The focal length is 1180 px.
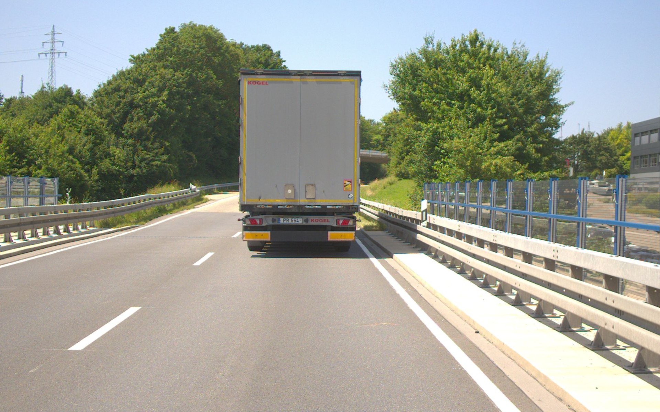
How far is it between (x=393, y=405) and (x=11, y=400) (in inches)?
105

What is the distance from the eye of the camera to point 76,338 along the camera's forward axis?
1167 centimetres

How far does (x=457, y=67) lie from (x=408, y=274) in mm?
38464

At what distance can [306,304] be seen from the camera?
605 inches

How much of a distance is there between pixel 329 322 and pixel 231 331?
4.57 feet

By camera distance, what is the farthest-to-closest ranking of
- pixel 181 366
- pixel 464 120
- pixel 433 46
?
pixel 433 46, pixel 464 120, pixel 181 366

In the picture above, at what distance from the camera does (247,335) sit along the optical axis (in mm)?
12022

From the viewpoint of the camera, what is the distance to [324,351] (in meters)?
10.8

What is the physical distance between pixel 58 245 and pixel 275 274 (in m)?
9.71

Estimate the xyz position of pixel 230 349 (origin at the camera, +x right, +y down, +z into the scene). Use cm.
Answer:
(-90, 136, 1092)

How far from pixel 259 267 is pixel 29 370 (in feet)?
40.7

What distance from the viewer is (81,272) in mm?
20127

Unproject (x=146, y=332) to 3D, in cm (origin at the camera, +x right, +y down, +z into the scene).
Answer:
(-186, 134, 1211)

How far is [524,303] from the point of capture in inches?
563

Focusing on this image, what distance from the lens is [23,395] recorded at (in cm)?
849

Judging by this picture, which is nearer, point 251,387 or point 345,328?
point 251,387

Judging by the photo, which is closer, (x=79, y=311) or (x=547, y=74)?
(x=79, y=311)

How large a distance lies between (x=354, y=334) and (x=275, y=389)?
3552 millimetres

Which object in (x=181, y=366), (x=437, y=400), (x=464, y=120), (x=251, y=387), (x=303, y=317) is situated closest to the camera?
(x=437, y=400)

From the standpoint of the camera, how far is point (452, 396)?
855 cm

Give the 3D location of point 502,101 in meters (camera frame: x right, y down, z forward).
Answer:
(8.00, -4.59, 54.09)

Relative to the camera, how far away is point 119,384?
29.4ft

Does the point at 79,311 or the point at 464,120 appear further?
the point at 464,120
